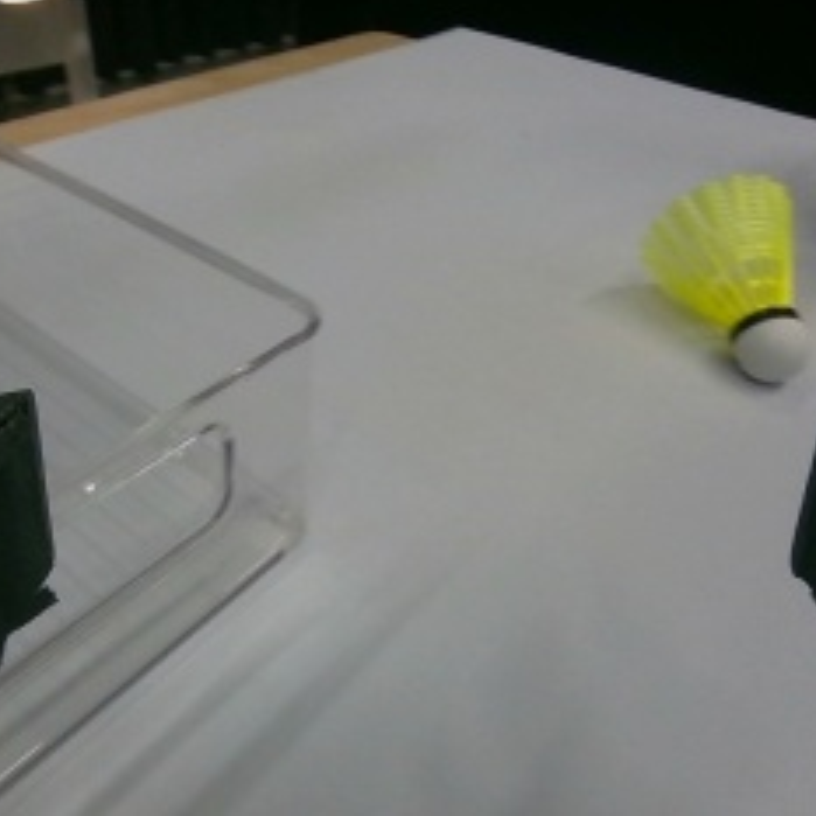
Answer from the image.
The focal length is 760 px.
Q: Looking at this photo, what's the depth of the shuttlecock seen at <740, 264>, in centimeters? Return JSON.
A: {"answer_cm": 30.7}
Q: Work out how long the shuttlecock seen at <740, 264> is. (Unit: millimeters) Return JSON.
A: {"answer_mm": 77}
